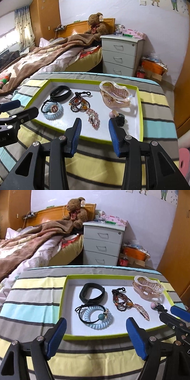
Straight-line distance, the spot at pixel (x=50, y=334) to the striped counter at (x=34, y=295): 0.19 m.
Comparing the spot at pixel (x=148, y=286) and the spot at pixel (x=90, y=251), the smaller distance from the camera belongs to the spot at pixel (x=148, y=286).
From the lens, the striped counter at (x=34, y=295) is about 0.22 m away.
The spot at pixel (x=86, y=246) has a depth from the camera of 0.96 m.
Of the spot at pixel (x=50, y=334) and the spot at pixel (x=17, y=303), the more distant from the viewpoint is the spot at pixel (x=17, y=303).
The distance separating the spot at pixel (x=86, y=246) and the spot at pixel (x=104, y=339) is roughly 0.96 m.
